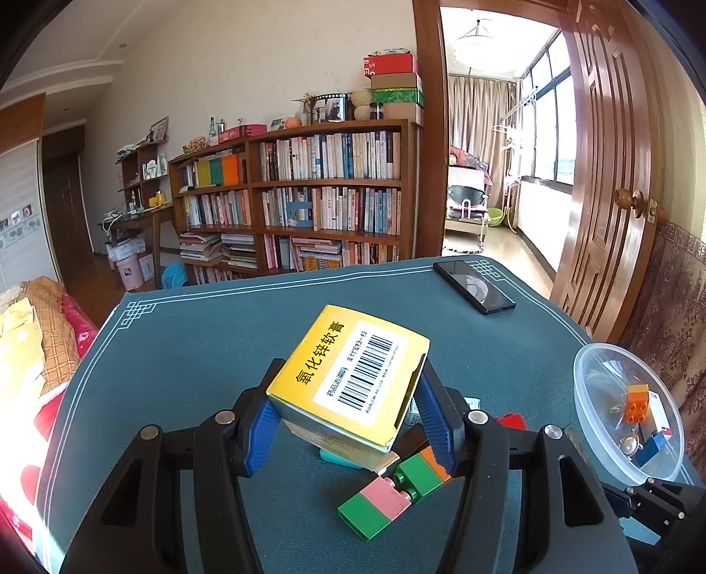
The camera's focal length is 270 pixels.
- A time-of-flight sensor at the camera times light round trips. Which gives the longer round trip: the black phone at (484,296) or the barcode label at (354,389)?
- the black phone
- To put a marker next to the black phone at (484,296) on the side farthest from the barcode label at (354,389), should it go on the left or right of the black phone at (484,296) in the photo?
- right
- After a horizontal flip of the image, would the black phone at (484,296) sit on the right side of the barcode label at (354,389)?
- no
